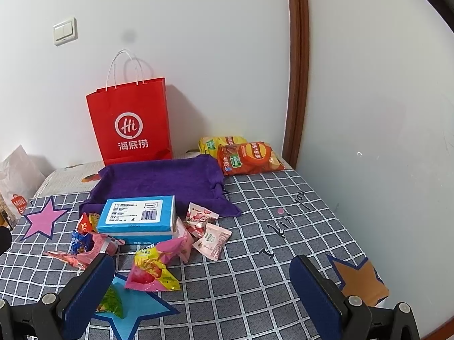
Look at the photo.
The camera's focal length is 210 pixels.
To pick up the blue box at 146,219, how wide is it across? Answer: 9.8 cm
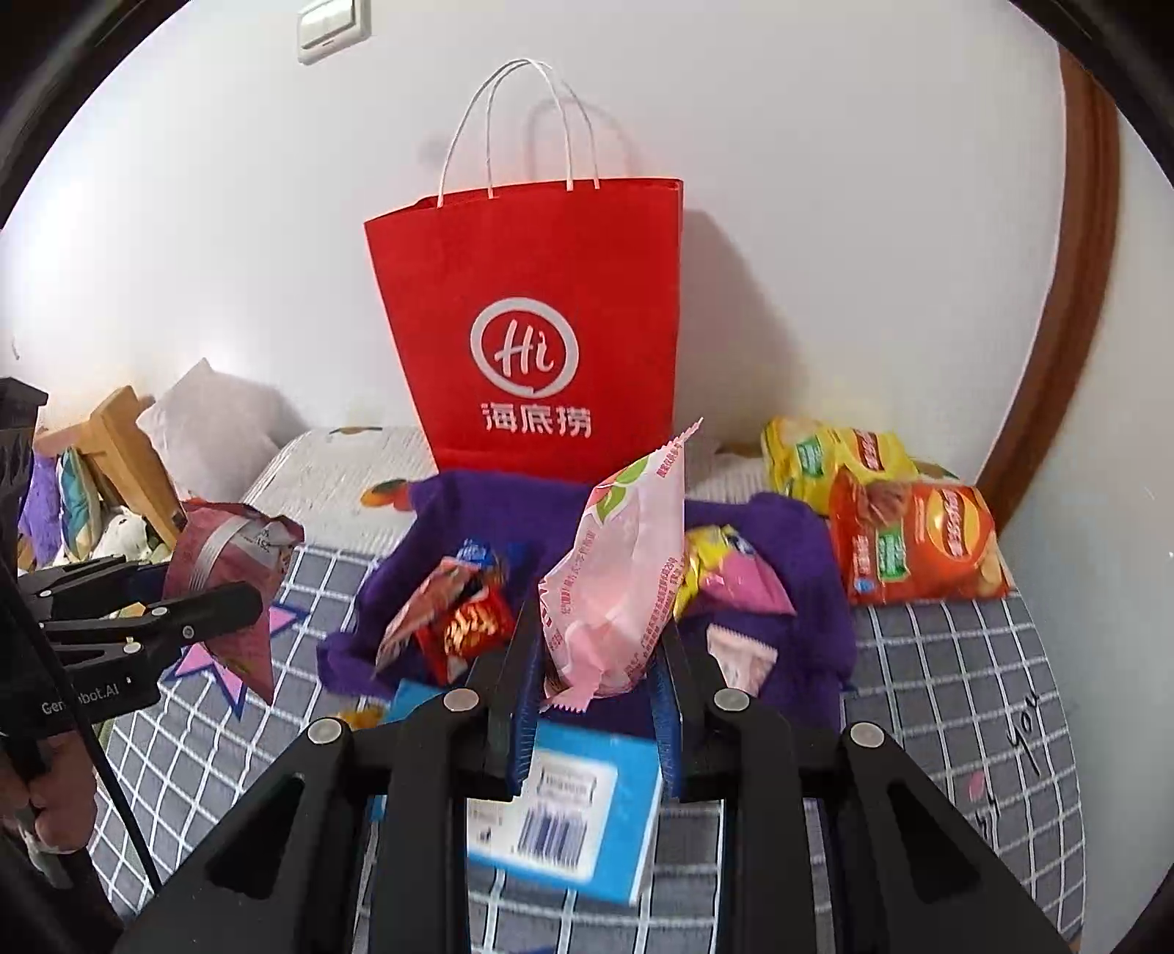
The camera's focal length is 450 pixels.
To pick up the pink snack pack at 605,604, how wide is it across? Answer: 2.5 cm
